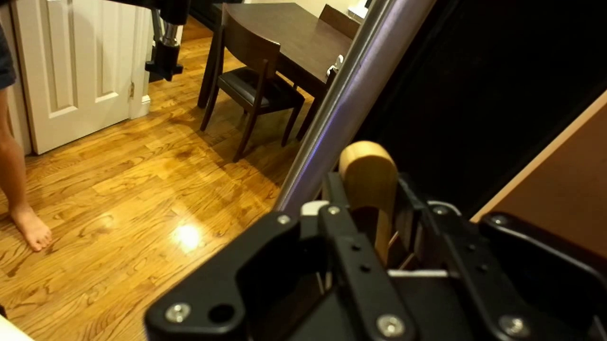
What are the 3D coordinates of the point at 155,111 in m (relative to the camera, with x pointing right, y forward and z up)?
(-1.039, 2.402, 0.414)

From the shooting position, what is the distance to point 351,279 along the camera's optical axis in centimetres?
8.5

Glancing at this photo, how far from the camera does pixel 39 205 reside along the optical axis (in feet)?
5.20

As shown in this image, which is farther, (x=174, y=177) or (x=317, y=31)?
(x=317, y=31)

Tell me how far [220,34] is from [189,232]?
3.879ft

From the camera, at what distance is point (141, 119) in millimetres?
2286

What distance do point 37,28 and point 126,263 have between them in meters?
1.05

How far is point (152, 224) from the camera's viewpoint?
175.3cm

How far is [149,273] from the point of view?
1.58 meters

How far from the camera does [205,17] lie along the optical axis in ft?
12.38

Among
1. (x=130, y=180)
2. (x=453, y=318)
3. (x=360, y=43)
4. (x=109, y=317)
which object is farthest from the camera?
(x=130, y=180)

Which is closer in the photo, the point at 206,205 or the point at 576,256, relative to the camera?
the point at 576,256

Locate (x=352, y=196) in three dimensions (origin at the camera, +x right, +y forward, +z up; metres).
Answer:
(0.022, 0.164, -0.012)

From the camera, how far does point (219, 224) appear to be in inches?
76.01

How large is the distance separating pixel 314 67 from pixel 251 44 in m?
0.40

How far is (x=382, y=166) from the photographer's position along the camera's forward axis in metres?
0.16

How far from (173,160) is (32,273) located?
92.1cm

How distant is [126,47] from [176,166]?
0.71m

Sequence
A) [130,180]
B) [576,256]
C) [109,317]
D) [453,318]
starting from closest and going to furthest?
[453,318]
[576,256]
[109,317]
[130,180]

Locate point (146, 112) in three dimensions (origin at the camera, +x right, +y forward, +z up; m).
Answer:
(-1.066, 2.335, 0.392)

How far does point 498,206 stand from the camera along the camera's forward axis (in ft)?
0.92

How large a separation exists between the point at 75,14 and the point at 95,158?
0.74 m
